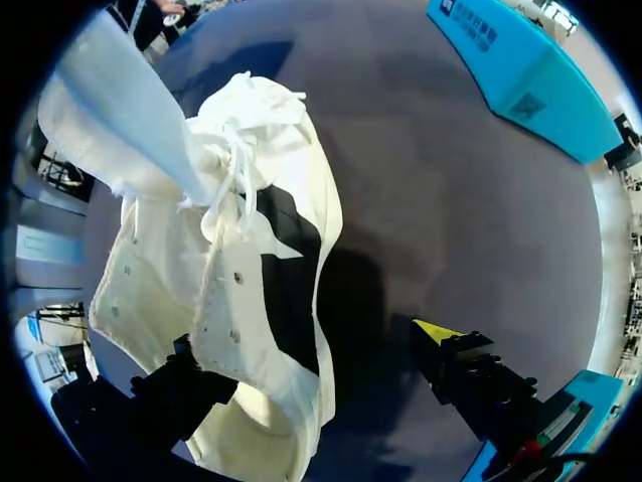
Input: What's the straight distance from pixel (376, 373) over to pixel (434, 178), in cm?
Output: 16.7 cm
Input: Of pixel (376, 373) and pixel (419, 147), which sits deeper in the scene?
Output: pixel (419, 147)
Input: In this picture, how far from the camera is pixel (506, 251), in cm?
Output: 14.0 cm
Input: Q: distance between pixel (320, 92) and pixel (417, 378), in cm?
Output: 28.1 cm
Input: Which is nearer to us in this shot, pixel (320, 92) or pixel (371, 291)?
Output: pixel (371, 291)
Input: What depth would a depth sensor at the camera report for pixel (434, 178), in cm?
Output: 15.5 cm
